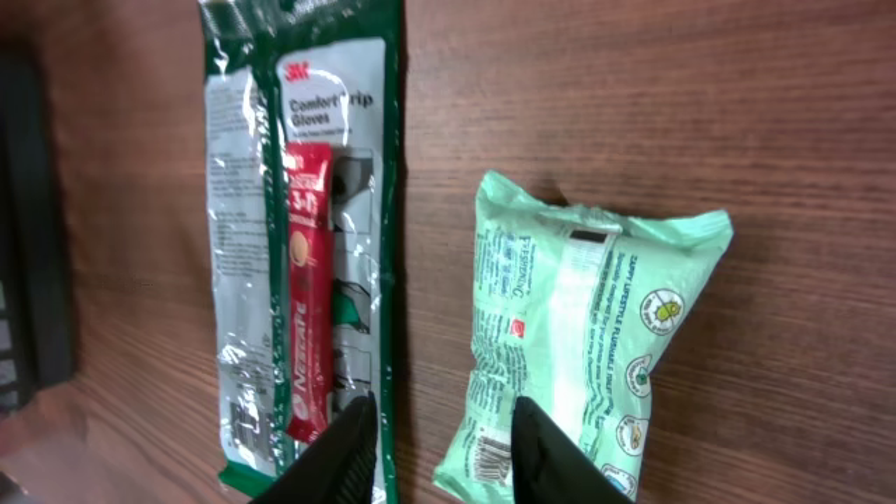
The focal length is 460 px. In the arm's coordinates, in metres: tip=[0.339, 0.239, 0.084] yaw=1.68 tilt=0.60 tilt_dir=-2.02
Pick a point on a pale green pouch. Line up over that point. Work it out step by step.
Pale green pouch: at (592, 275)
Spot straight below the gripper: (537, 340)
Gap right in the image ≈ 0.017 m
Gap up in the image ≈ 0.022 m
Image right, in the arm's axes = (cos(yaw), sin(yaw)) = (cos(1.68), sin(1.68)) = (-0.109, 0.994)
Image up, in the arm's axes = (-sin(yaw), cos(yaw)) = (-0.994, -0.109)
Move = gap right × image right + gap up × image up = 0.017 × (-0.109, 0.994) + 0.022 × (-0.994, -0.109) = (-0.024, 0.014) m
Target = tip + move = (0.339, 0.239) + (-0.024, 0.014) = (0.315, 0.253) m
Length of the move = √((-0.024)² + 0.014²) = 0.028 m
Already lined up (within 0.02 m)? 0.028 ≥ 0.02, so no
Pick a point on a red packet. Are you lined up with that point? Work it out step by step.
Red packet: at (310, 156)
Spot straight below the gripper: (537, 340)
Gap right in the image ≈ -0.117 m
Gap up in the image ≈ 0.064 m
Image right, in the arm's axes = (cos(yaw), sin(yaw)) = (cos(1.68), sin(1.68)) = (-0.109, 0.994)
Image up, in the arm's axes = (-sin(yaw), cos(yaw)) = (-0.994, -0.109)
Move = gap right × image right + gap up × image up = -0.117 × (-0.109, 0.994) + 0.064 × (-0.994, -0.109) = (-0.051, -0.123) m
Target = tip + move = (0.339, 0.239) + (-0.051, -0.123) = (0.288, 0.116) m
Length of the move = √((-0.051)² + (-0.123)²) = 0.133 m
Lined up (within 0.02 m)? 0.133 ≥ 0.02, so no
